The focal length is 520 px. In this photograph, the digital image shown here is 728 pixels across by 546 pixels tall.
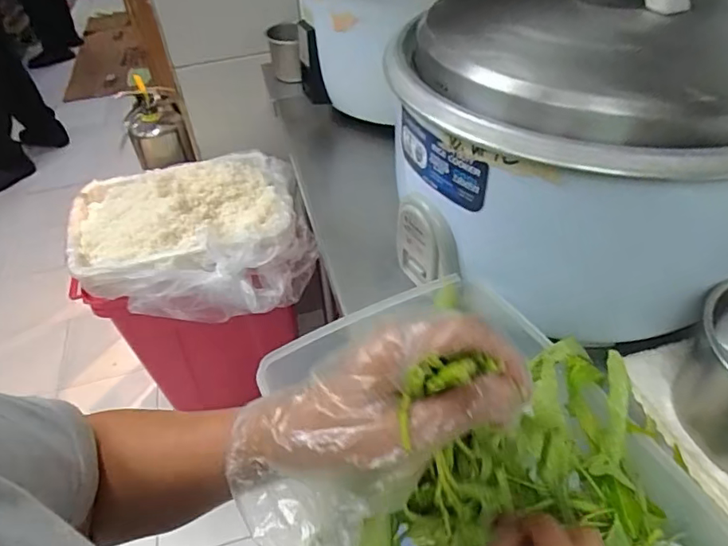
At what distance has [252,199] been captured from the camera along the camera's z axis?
3.852 ft

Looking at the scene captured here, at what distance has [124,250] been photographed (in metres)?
1.04

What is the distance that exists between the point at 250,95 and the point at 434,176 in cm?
86.0

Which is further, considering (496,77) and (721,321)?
(721,321)

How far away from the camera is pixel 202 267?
1036 millimetres

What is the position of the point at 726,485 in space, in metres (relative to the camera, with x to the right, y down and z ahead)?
(0.318, 0.186, 0.454)

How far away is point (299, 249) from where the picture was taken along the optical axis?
3.665ft

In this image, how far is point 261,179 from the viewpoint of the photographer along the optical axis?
1.19 m

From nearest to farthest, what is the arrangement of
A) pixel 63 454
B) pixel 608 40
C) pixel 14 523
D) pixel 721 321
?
pixel 14 523
pixel 63 454
pixel 608 40
pixel 721 321

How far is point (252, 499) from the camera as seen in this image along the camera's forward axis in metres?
0.27

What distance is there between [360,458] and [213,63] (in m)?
1.18

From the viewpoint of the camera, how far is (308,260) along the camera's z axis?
111.7cm

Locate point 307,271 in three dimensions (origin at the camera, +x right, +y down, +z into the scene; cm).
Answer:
(-12.2, -0.4, 112.8)

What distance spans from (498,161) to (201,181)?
0.88 meters

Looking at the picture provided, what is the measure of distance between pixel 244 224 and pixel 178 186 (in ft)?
0.60

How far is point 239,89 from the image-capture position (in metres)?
1.23

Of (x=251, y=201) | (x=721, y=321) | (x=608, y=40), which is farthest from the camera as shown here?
(x=251, y=201)

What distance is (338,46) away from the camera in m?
0.94

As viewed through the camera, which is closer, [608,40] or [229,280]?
[608,40]

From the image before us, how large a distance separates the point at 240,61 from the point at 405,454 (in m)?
1.17

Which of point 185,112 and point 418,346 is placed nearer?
point 418,346

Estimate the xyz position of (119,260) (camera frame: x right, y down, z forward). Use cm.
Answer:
(-48.5, -2.4, 102.5)

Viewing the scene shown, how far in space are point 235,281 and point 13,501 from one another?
85.4 cm
